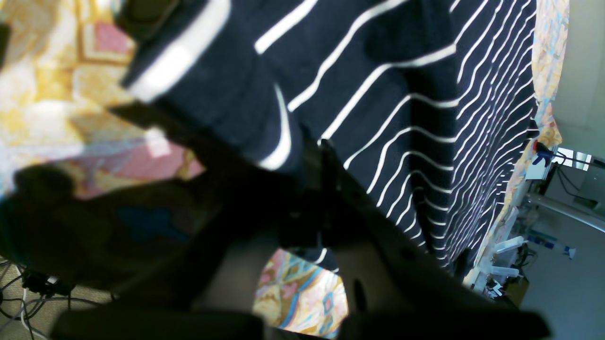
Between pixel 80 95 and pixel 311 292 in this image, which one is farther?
pixel 311 292

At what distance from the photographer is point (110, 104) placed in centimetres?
6.8

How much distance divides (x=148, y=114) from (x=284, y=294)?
114 mm

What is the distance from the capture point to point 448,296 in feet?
0.181

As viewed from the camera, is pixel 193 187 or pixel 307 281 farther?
pixel 307 281

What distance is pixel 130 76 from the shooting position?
6.5cm

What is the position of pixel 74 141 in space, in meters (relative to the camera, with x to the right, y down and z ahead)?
(-0.060, -0.008, 0.066)

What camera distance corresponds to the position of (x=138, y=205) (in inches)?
3.17

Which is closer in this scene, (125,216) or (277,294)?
(125,216)

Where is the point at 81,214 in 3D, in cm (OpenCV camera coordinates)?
(-6.4, 1.2, 7.2)

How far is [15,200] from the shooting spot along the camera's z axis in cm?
6.2

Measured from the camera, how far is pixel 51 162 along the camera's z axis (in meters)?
0.064

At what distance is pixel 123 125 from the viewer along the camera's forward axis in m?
0.071

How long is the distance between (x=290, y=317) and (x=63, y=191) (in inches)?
5.13

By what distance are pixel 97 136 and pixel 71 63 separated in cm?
1.8

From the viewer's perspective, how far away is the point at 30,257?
6.8 centimetres
